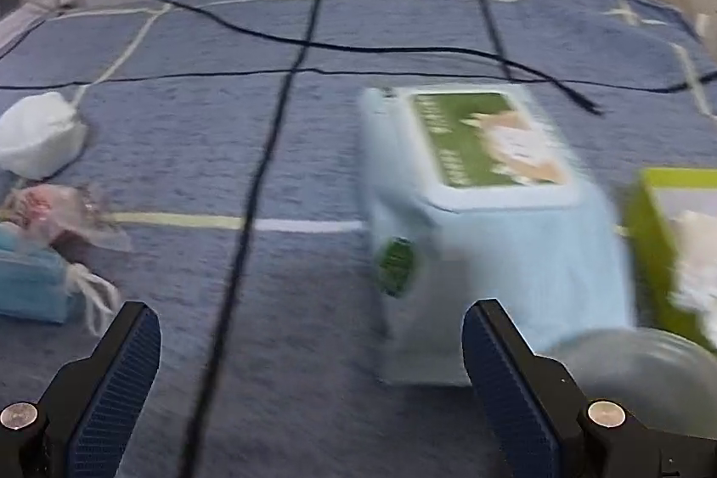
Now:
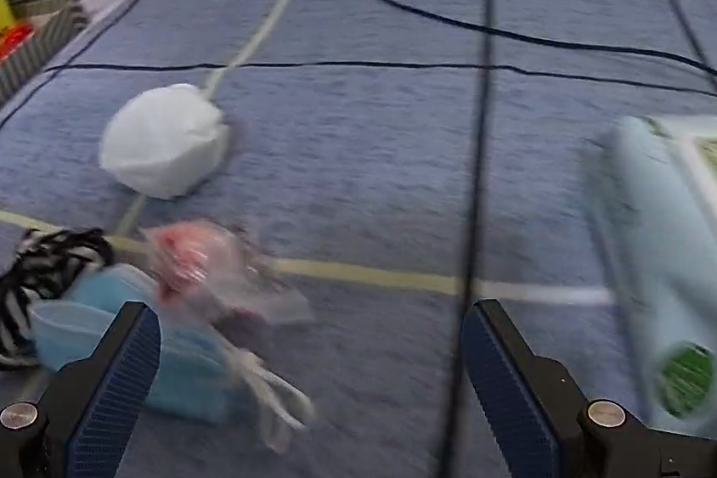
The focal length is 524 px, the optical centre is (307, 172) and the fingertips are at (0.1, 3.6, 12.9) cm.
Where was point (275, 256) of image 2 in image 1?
[111, 212]
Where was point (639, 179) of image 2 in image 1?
[367, 129]
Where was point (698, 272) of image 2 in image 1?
[389, 181]
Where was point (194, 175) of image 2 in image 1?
[58, 161]
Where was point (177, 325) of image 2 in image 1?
[31, 247]
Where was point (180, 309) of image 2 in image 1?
[33, 233]
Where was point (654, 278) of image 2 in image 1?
[371, 196]
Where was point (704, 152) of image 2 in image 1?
[414, 102]
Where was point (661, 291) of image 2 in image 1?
[375, 204]
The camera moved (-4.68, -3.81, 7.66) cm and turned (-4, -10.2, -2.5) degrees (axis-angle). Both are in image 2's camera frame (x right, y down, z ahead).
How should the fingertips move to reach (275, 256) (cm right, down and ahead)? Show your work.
Match in image 1: (111, 212)
Lens distortion: small
Without the rotation = (111, 212) rotated by (4, 10.2, 2.5) degrees = (211, 168)
Shift in y = 168 - 256 = -88 px
Pixels from centre = 168 - 172 = -4 px
Depth = (focal length · move down - pixels from centre · move ahead) / shift = (524 · (-3.81) - (-4) · 7.66) / (-88) = (-1996.44 - (-30.64)) / (-88) = -1965.8 / (-88) = 22.3 cm
Right of the camera = (x - centre x) · depth / focal length = (275 - 307) · 22.3 / 524 = -1.4 cm
Down from the camera = (y - centre y) · depth / focal length = (256 - 172) · 22.3 / 524 = 3.6 cm
From the fingertips = (right, down, depth) - fingertips = (-1.4, 3.6, 22.3) - (0.1, 3.6, 12.9) = (-1.5, 0.0, 9.4) cm
Would closing now pinch that exact spot? no
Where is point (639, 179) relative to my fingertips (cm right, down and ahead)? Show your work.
Match in image 1: (367, 129)
Lens distortion: too large to triangulate
Depth by eye ≈ 16.2 cm
Right of the camera ≈ 12.0 cm
Down from the camera ≈ 0.3 cm
From the fingertips = (right, down, depth) - fingertips = (12.0, 0.3, 16.2) - (0.1, 3.6, 12.9) = (11.9, -3.3, 3.3) cm
Would closing now pinch that exact spot? no
